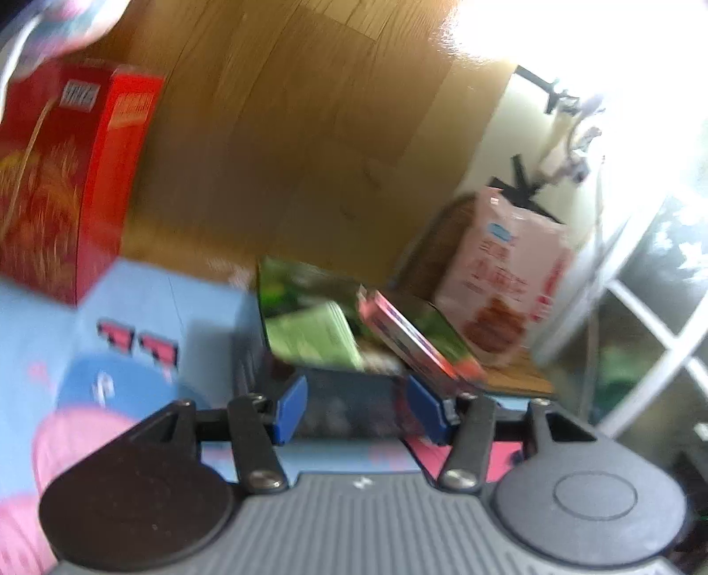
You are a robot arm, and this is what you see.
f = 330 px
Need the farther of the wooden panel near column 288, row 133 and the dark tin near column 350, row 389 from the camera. The wooden panel
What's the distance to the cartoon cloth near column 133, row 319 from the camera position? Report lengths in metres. 0.234 m
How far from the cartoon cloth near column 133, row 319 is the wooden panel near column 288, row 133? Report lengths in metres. 0.231 m
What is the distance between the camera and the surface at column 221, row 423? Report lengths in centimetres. 8.6 cm
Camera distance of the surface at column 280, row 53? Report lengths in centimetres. 24.1 cm
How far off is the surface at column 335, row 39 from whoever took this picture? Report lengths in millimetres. 244 mm
